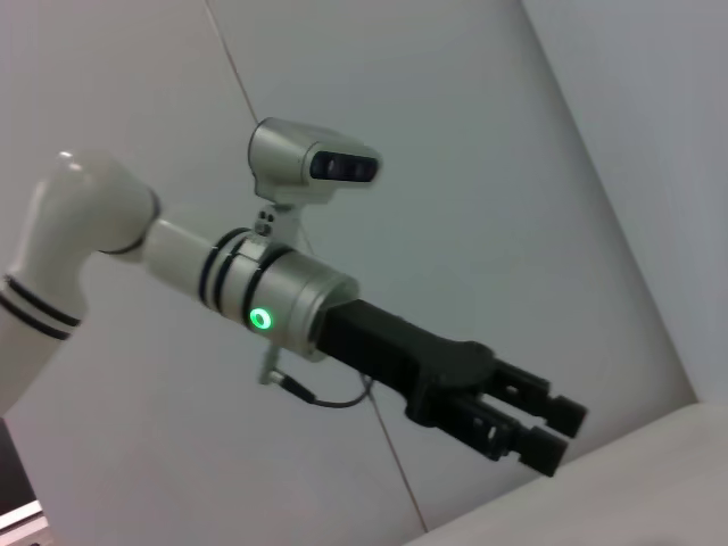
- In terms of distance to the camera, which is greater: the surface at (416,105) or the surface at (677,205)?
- The surface at (416,105).
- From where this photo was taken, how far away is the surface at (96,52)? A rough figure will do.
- 86 cm.
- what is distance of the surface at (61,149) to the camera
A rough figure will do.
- 84 cm.
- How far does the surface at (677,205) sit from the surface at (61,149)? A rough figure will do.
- 71 cm.
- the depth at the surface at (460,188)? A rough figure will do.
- 87 cm.
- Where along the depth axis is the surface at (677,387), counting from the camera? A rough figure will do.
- 85 cm.
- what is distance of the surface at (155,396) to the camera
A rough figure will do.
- 81 cm.
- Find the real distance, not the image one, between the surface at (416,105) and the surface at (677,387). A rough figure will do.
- 48 cm.
